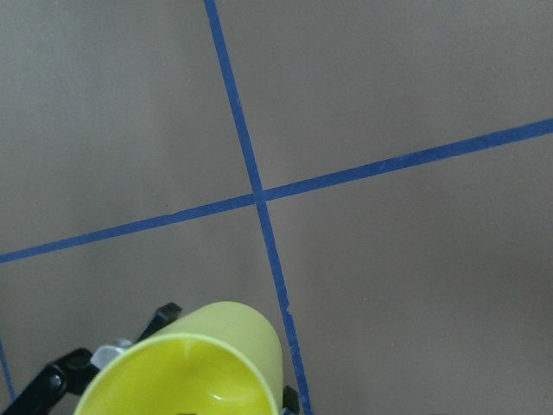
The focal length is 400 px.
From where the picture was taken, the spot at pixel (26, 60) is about 44.0 cm away.
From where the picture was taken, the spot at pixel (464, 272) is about 30.2 cm away.
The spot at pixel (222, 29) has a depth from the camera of 35.2 cm.
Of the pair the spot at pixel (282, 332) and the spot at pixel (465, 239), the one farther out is the spot at pixel (282, 332).
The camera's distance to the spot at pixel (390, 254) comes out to 32.0 cm.
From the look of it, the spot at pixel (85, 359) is 20.0 cm from the camera.
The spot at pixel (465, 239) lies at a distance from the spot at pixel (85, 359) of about 26.3 cm.
